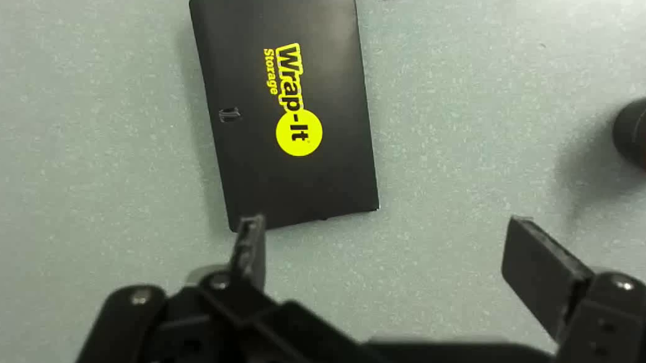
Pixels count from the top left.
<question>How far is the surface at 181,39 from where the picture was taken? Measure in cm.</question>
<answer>52.0 centimetres</answer>
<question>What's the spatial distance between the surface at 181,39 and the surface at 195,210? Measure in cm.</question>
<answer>20.6 centimetres</answer>
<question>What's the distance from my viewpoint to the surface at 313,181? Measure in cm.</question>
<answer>50.1 centimetres</answer>
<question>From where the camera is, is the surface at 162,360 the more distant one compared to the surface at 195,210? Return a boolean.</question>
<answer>false</answer>
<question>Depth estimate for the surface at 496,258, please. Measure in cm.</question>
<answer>53.5 centimetres</answer>
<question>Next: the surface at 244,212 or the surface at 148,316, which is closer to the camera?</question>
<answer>the surface at 148,316</answer>
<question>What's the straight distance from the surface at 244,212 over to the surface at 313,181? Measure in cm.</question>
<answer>8.4 centimetres</answer>
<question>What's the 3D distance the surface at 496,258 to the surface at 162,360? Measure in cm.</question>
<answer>49.0 centimetres</answer>
